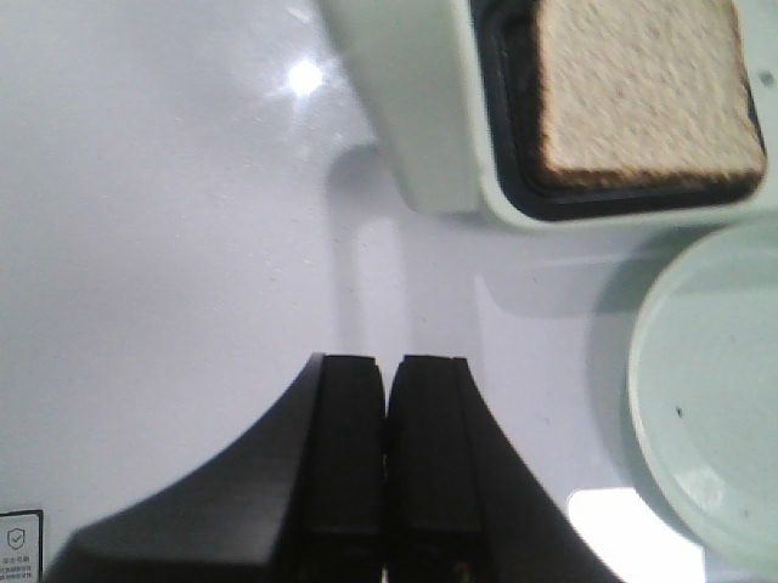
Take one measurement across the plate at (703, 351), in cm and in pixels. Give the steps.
Real size: about 16.2 cm
Edges: (703, 239), (703, 541)
Size in the image = 541 - 239 = 302 px
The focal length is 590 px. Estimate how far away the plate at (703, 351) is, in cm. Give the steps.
Distance = focal length * real size / size in the image = 590 * 16.2 / 302 = 31.6 cm
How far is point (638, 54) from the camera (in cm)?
30.5
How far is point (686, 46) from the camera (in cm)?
30.6
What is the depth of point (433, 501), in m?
0.07
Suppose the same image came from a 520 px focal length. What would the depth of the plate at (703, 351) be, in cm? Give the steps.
Distance = focal length * real size / size in the image = 520 * 16.2 / 302 = 27.9 cm
